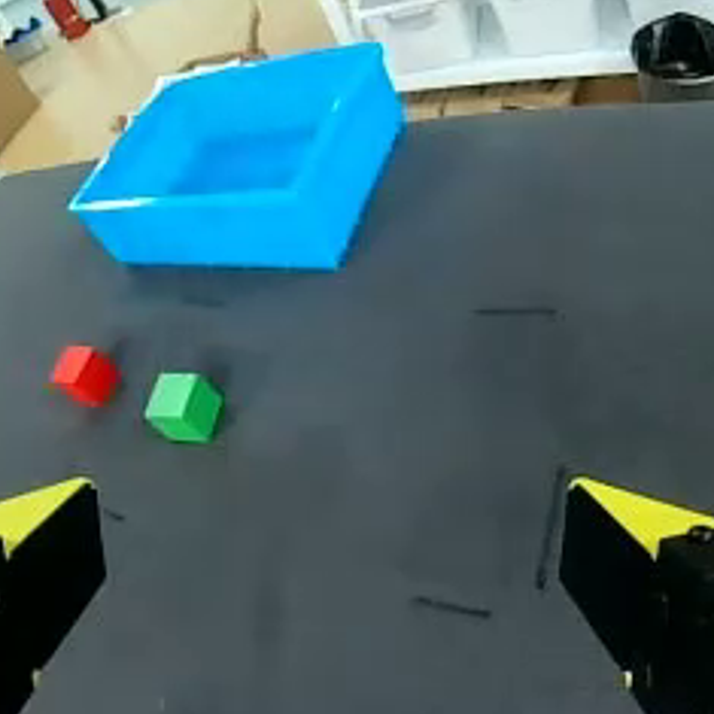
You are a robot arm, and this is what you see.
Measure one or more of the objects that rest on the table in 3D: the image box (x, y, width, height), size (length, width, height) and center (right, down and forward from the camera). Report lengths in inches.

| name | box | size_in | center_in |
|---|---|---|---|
| green cube | [143, 374, 79, 70] | [1.3, 1.2, 1.1] | [-3.9, 1.4, 14.5] |

